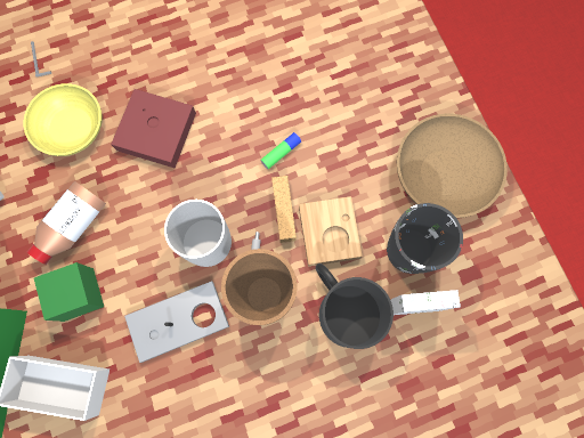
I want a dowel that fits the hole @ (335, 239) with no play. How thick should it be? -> 3.8 centimeters
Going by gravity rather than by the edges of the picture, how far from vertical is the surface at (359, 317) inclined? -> 90 degrees
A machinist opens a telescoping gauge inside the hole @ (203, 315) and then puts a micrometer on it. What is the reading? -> 3.3 centimeters
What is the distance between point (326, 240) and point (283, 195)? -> 8.8 centimeters
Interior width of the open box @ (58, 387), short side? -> 5.4 centimeters
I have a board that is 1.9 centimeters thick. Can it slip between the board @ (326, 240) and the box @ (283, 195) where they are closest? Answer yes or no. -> no
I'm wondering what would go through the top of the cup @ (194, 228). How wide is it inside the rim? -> 7.0 centimeters
